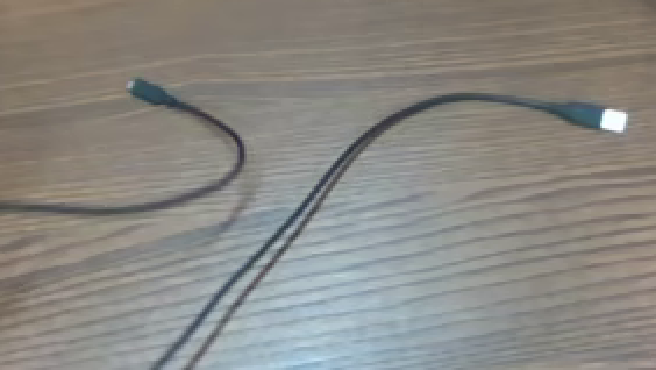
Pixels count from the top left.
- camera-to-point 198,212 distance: 0.522 m
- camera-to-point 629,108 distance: 0.547 m
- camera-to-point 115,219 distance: 0.521 m
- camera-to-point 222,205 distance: 0.524 m
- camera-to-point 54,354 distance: 0.492 m
